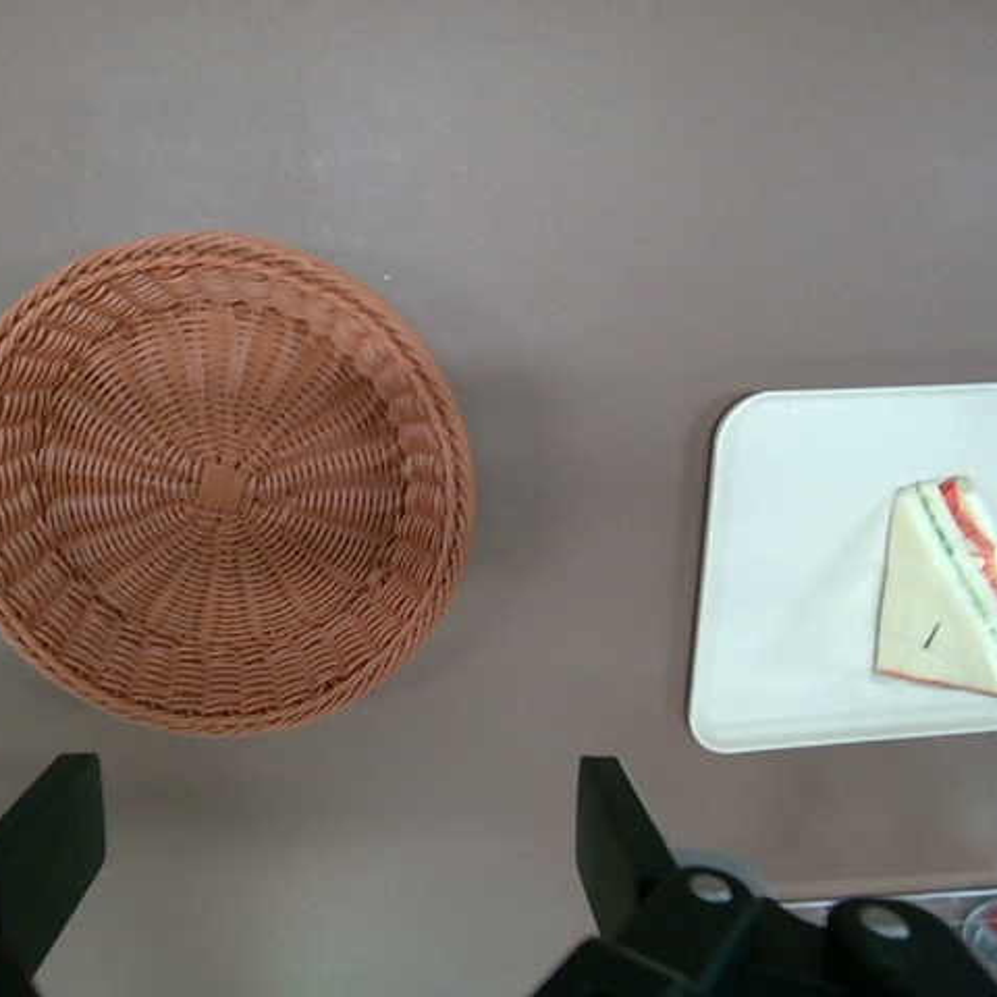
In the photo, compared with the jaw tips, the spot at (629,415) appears higher.
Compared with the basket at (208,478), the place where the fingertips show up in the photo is lower.
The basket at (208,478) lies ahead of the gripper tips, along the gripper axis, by 328 mm.
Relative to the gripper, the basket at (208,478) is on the left.
